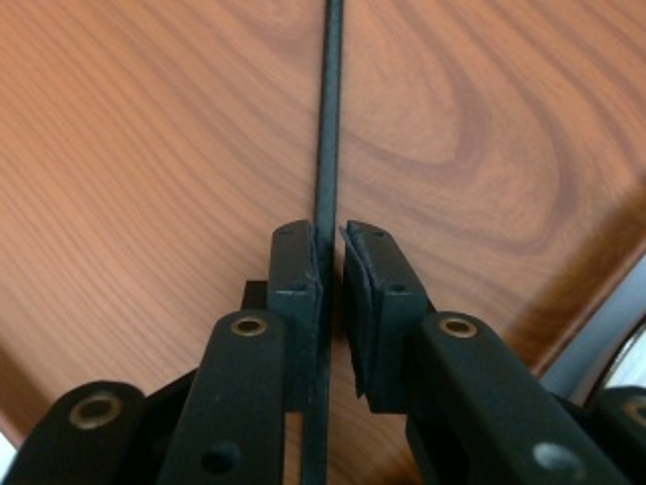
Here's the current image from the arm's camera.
The camera sees the point at (x=5, y=188) at a depth of 4.3 inches.
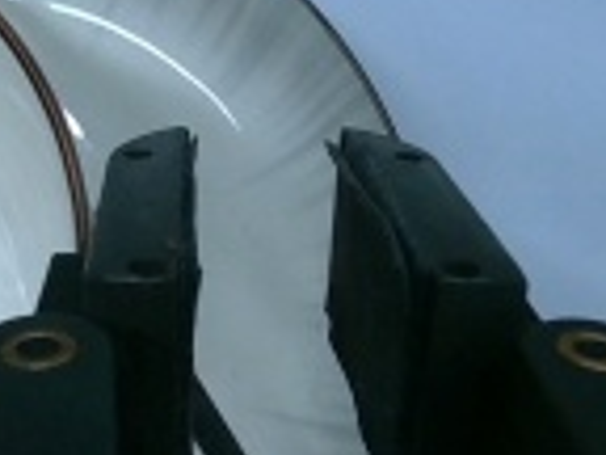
The camera sees the point at (x=82, y=124) at a depth of 7.1 inches.
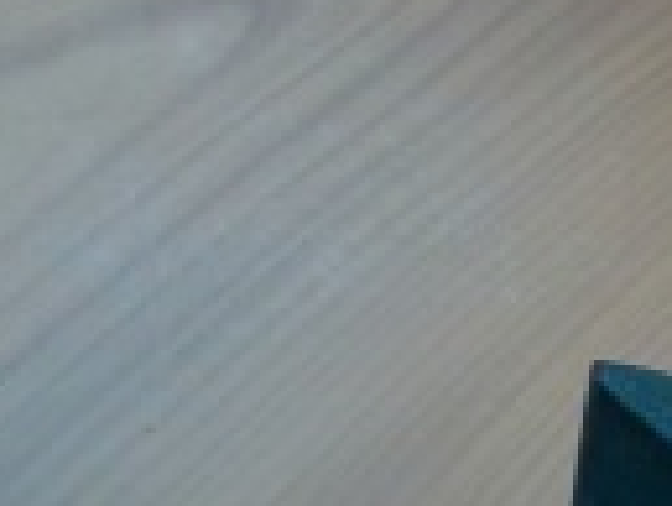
The camera sees the point at (x=346, y=159) at a depth of 7.7 inches.
